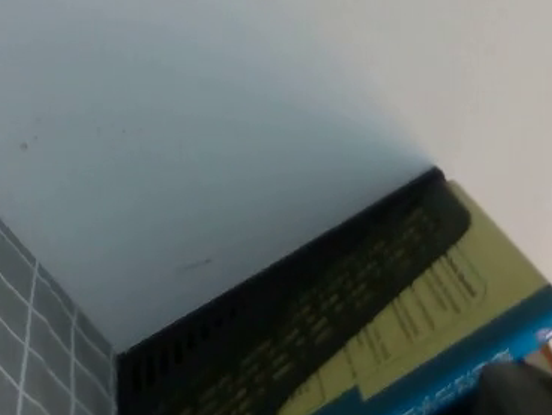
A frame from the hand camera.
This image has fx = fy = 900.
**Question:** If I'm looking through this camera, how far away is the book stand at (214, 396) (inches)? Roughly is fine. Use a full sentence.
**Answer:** From the lens, the book stand at (214, 396) is about 22 in away.

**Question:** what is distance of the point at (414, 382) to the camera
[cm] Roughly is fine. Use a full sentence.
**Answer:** The point at (414, 382) has a depth from the camera of 47 cm.

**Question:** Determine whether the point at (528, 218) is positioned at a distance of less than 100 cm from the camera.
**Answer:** Yes.

